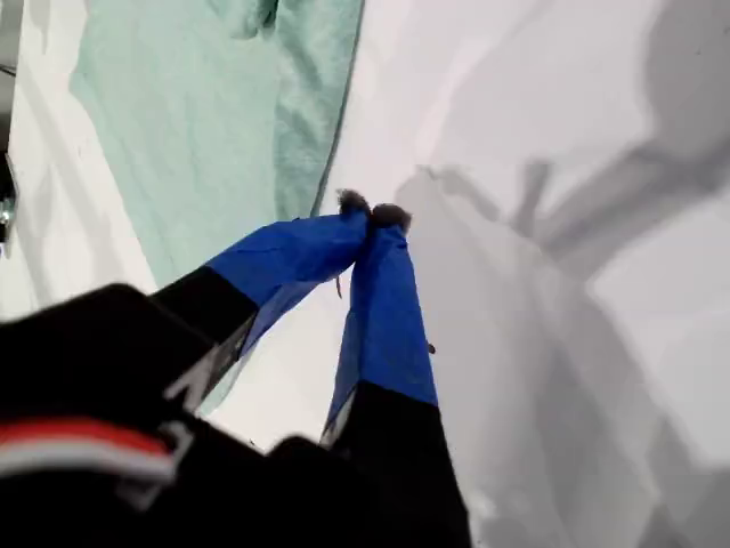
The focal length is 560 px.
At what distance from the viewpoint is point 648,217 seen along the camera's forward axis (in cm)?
13.9

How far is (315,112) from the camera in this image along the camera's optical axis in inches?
8.43

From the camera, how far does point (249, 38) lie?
230mm

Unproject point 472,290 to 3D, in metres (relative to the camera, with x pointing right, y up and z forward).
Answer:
(0.036, -0.005, 0.182)

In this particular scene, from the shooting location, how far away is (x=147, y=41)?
307 millimetres

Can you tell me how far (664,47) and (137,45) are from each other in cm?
28.2

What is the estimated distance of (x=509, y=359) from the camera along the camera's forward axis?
0.176 metres

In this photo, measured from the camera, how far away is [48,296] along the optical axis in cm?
58.0

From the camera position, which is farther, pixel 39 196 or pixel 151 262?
pixel 39 196

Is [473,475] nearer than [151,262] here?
Yes

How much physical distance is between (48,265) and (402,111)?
501mm

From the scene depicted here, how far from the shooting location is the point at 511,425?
0.179 m

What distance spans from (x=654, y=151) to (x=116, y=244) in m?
0.386

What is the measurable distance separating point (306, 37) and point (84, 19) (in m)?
0.303

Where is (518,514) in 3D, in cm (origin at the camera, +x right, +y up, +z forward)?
(5.1, -7.8, 18.2)

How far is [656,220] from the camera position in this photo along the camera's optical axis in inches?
5.43

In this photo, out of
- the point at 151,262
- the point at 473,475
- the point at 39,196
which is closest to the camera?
the point at 473,475

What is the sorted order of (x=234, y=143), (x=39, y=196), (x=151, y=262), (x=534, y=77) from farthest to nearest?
(x=39, y=196) > (x=151, y=262) > (x=234, y=143) > (x=534, y=77)

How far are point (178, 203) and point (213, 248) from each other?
0.042 meters

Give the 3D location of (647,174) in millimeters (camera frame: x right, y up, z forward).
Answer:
(69, 24, 137)

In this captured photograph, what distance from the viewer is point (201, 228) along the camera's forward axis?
294 mm

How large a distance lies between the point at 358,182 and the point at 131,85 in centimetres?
19.4

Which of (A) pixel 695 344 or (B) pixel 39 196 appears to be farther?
(B) pixel 39 196
